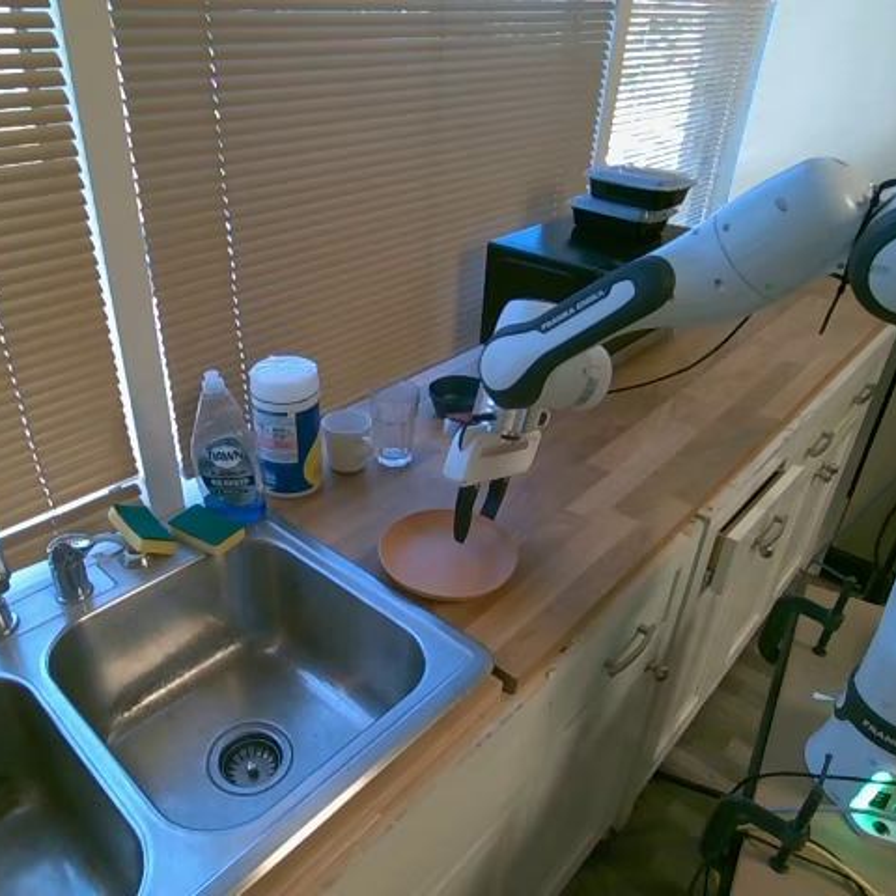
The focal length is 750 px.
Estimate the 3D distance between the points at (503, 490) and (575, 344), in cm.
33.9
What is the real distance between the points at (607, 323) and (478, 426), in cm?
25.4
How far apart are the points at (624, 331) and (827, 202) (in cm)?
20.9
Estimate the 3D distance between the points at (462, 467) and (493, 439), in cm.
6.6
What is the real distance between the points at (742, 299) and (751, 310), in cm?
2.8
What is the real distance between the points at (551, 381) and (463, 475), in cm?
18.1
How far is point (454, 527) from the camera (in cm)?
107.0
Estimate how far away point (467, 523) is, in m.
1.057
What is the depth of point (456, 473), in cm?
99.2
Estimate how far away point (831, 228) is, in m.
0.671
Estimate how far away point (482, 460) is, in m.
1.011
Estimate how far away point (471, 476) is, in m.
1.002
